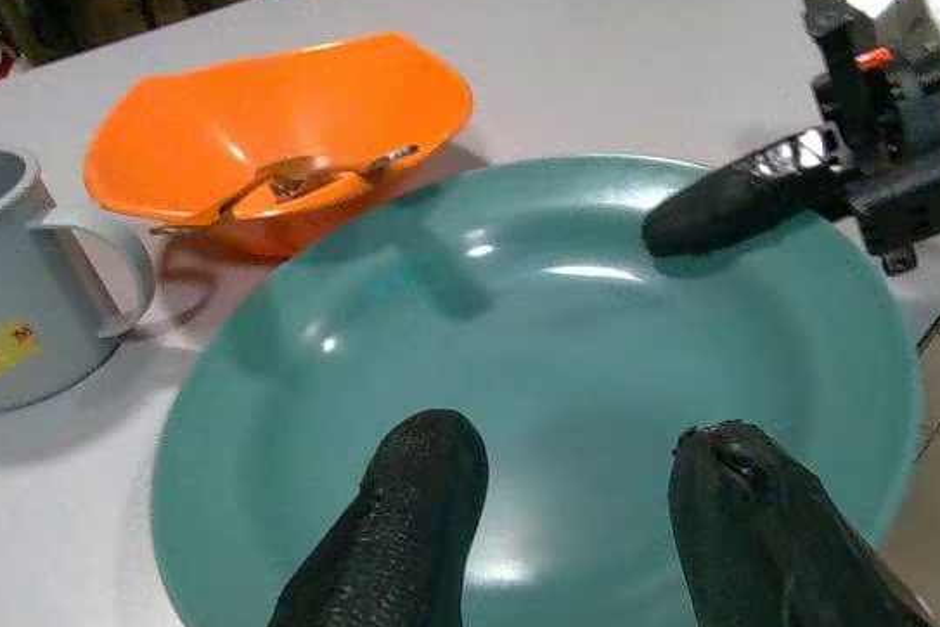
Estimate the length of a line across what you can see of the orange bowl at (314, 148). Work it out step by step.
Physical span ≈ 15.7 cm
Edges: (88, 190), (466, 120)
Span in pixels = sqrt((466 - 88)^2 + (190 - 120)^2) = 384 px
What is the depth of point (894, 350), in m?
0.197
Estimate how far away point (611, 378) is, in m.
0.247
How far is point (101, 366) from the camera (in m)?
0.288
